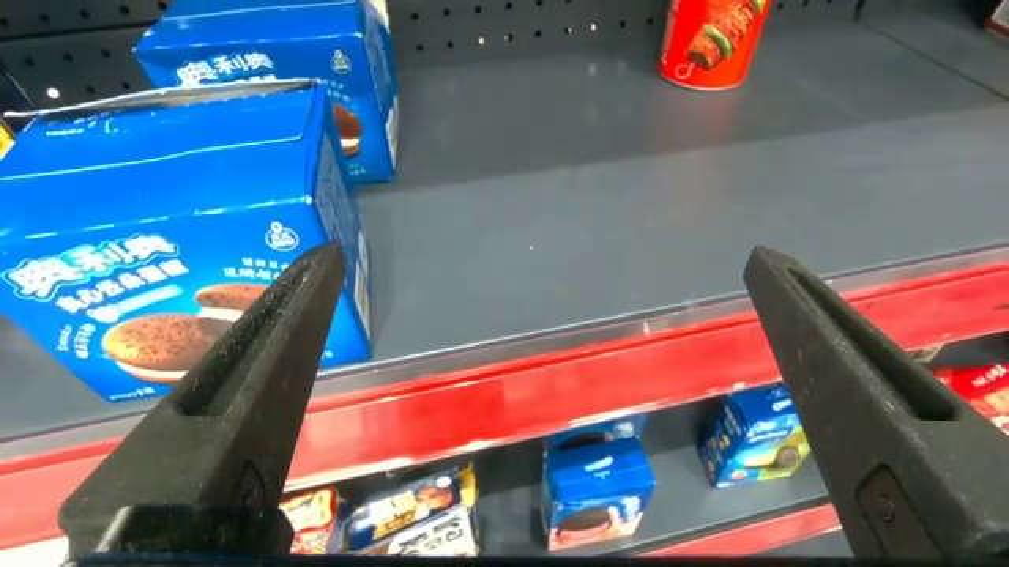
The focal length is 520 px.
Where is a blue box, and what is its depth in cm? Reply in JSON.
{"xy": [174, 196], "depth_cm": 15.8}
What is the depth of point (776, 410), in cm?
47.4
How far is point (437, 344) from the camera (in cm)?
22.0
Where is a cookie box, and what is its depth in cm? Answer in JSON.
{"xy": [218, 40], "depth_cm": 24.6}
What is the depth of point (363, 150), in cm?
28.6
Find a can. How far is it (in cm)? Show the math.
Location: (713, 25)
Edge pixels: (662, 44), (755, 44)
Size in the image = 755 − 662 = 93 px
Physical size ≈ 6.2 cm
Depth = focal length × physical size ÷ size in the image = 520 × 6.2 ÷ 93 = 34.7 cm
